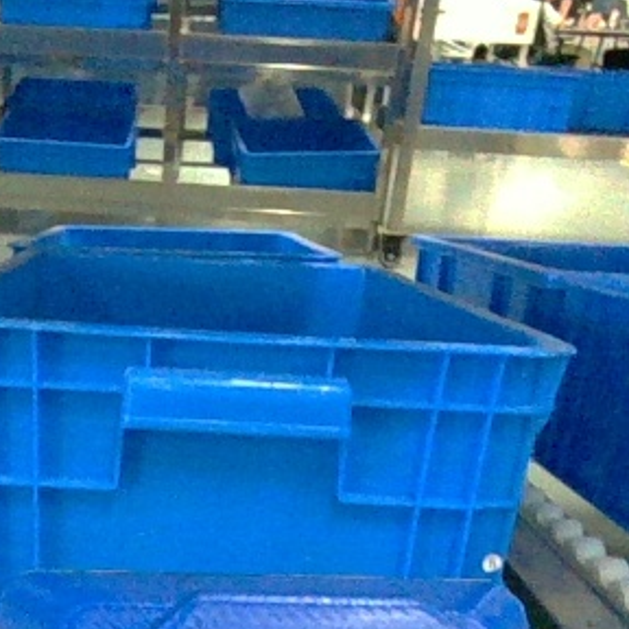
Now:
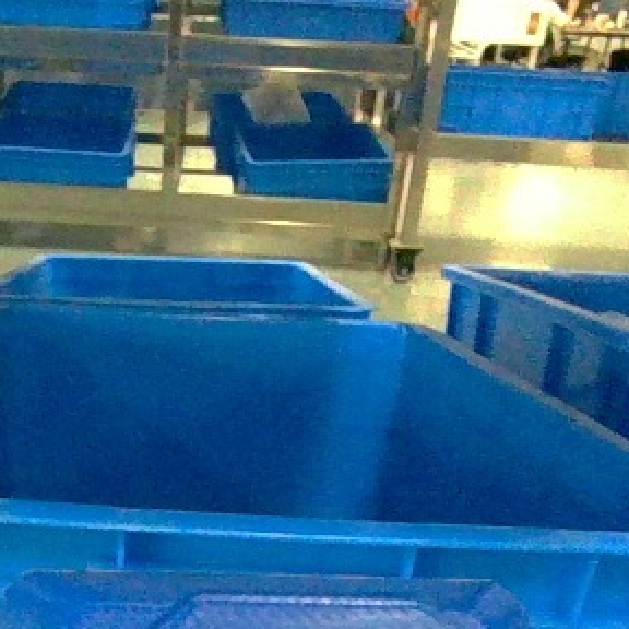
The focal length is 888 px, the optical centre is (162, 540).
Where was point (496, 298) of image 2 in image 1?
[453, 258]
